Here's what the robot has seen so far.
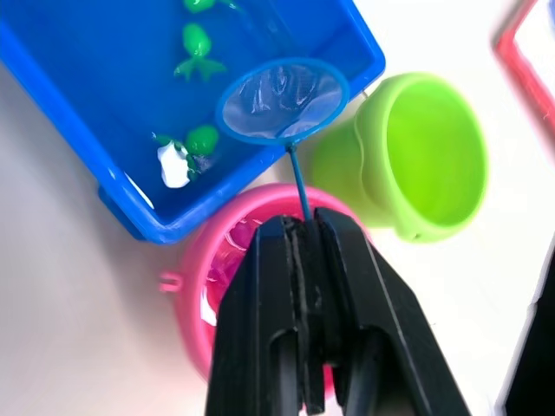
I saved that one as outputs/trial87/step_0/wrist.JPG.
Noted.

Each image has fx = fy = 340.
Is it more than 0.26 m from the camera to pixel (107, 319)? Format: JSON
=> {"result": false}
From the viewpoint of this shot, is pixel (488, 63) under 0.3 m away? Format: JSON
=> {"result": false}
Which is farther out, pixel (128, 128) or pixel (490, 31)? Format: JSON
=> {"result": "pixel (490, 31)"}
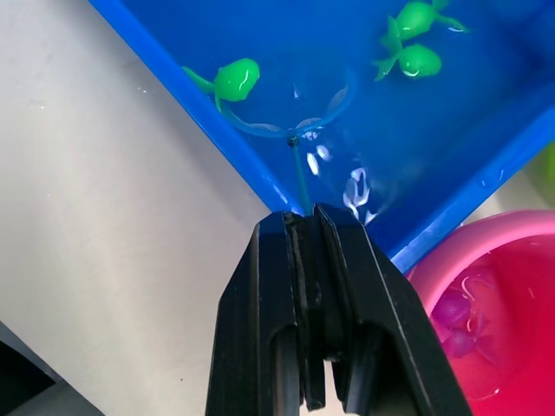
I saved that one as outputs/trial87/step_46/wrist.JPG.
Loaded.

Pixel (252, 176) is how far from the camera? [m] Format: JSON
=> {"result_m": 0.122}
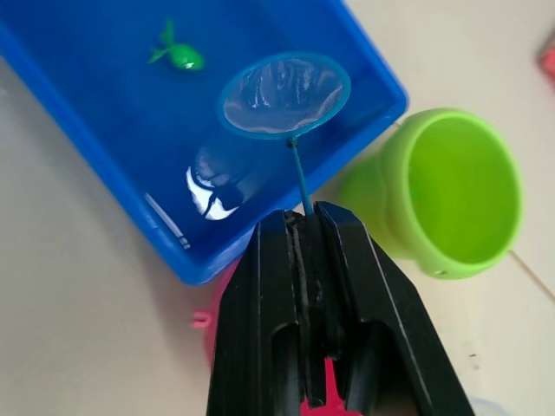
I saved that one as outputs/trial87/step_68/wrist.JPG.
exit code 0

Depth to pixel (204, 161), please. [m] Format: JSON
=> {"result_m": 0.241}
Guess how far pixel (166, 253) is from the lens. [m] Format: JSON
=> {"result_m": 0.189}
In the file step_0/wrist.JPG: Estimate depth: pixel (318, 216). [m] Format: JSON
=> {"result_m": 0.085}
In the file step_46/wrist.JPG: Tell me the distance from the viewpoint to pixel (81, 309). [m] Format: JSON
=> {"result_m": 0.205}
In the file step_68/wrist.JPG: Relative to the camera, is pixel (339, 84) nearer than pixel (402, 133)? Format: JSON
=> {"result": true}
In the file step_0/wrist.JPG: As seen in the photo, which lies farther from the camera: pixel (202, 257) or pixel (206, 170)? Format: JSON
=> {"result": "pixel (206, 170)"}
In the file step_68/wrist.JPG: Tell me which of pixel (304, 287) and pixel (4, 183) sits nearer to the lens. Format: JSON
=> {"result": "pixel (304, 287)"}
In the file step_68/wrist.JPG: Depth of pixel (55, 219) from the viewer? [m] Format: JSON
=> {"result_m": 0.210}
